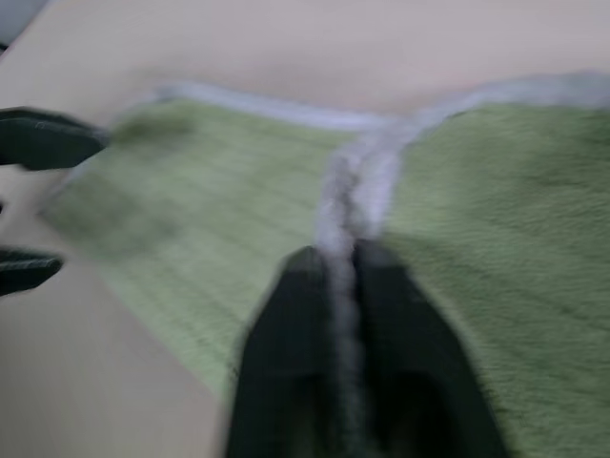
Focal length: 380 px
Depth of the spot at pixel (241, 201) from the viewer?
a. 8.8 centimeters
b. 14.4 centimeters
b
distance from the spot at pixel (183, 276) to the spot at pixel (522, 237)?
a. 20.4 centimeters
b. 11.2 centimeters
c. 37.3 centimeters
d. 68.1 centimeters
b
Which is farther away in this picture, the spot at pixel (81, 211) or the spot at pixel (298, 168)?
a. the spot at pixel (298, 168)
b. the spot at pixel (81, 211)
b
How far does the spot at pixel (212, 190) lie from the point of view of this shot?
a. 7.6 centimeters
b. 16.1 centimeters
b
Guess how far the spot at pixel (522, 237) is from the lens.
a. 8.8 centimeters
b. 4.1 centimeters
a
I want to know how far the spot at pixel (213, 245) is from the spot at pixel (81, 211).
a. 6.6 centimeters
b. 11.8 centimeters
b
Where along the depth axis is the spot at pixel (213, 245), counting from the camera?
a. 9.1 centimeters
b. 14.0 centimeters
b
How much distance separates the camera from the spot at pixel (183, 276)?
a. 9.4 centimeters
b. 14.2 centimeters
b
